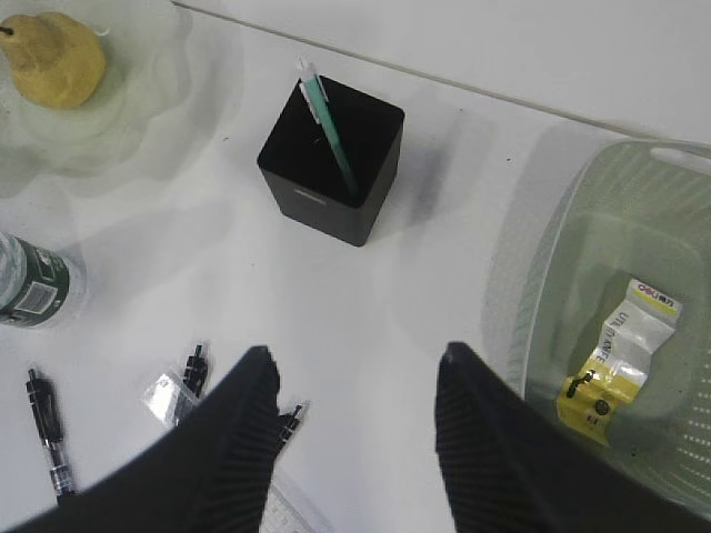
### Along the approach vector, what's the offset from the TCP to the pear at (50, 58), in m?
The forward distance from the fingertips along the gripper's axis to the pear at (50, 58) is 0.343 metres.

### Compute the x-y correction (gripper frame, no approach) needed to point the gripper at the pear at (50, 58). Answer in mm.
To center the pear at (50, 58) on the tool axis, the gripper moves 221 millimetres left and 30 millimetres up.

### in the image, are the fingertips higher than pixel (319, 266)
No.

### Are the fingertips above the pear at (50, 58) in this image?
No.

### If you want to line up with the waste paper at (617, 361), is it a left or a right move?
Measured against the claw, the waste paper at (617, 361) lies right.

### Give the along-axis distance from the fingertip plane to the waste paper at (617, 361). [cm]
The gripper's remaining advance to be level with the waste paper at (617, 361) is 20.6 centimetres.

